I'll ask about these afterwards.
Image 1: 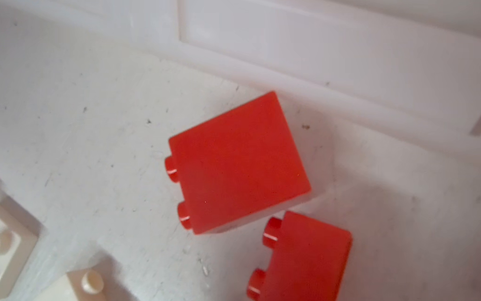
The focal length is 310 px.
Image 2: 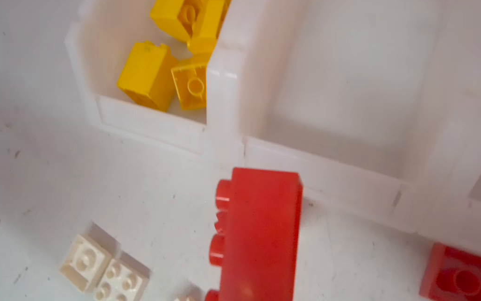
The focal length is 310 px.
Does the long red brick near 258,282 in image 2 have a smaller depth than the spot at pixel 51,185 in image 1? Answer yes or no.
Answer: yes
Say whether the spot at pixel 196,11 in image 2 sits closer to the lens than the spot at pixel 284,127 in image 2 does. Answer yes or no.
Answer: no
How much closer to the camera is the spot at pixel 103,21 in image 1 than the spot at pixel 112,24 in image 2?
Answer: 4.7 inches
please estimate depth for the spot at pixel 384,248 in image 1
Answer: about 4.4 inches
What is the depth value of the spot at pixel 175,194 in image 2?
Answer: about 9.8 inches
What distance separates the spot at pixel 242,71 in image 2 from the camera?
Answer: about 6.9 inches
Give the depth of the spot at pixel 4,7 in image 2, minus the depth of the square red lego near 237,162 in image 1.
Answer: 10.7 inches
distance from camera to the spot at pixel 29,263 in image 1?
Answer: about 5.6 inches
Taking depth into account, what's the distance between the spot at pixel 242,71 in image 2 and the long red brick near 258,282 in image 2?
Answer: about 4.6 inches
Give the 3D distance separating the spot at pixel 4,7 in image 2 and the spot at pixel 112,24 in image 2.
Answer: about 9.2 inches
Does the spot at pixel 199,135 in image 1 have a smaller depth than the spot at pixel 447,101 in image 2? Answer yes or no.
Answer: yes
